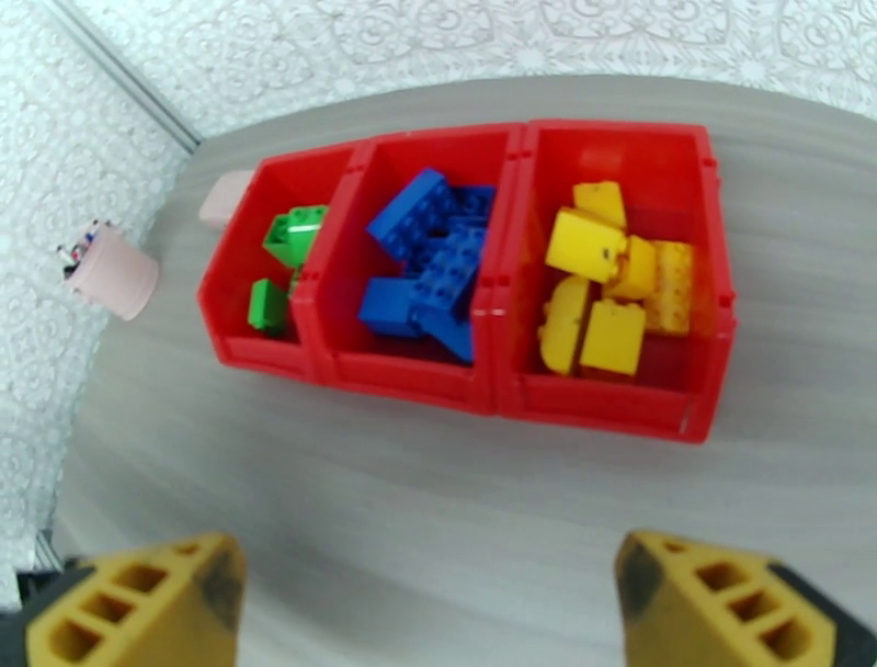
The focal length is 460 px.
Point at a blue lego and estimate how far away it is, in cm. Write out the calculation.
Pixel: (421, 210)
Edge pixels: (396, 195), (430, 231)
Apparent size = √((430 − 396)² + (231 − 195)²) = 50 px
True size ≈ 3.5 cm
Depth = focal length × true size / apparent size = 460 × 3.5 / 50 = 32.2 cm
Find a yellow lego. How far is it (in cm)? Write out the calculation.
Pixel: (561, 329)
Edge pixels: (546, 319), (582, 328)
Apparent size = √((582 − 546)² + (328 − 319)²) = 37 px
True size ≈ 2.1 cm
Depth = focal length × true size / apparent size = 460 × 2.1 / 37 = 26.1 cm
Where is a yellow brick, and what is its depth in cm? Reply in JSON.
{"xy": [585, 246], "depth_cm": 24.6}
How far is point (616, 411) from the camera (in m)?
0.220
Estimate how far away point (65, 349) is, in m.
0.531
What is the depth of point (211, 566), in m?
0.075
